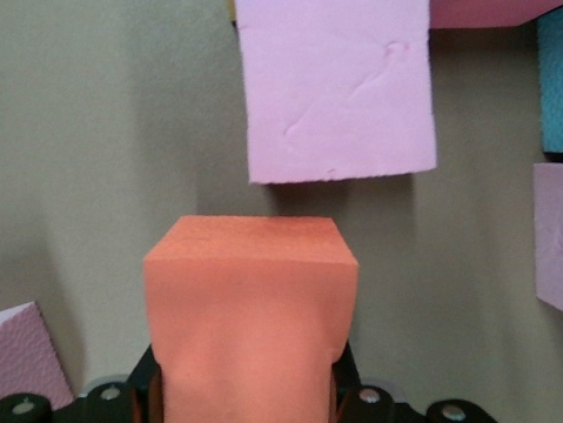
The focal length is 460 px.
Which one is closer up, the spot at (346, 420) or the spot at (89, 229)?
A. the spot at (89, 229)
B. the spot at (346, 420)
B
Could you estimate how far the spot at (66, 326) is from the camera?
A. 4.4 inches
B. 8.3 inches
B
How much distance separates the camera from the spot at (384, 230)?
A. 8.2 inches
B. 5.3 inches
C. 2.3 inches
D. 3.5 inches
A
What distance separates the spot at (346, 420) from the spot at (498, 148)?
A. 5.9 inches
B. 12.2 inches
A
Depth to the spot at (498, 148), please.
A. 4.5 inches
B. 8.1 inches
B
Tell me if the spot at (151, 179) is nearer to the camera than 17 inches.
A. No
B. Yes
B
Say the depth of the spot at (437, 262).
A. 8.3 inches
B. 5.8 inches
A
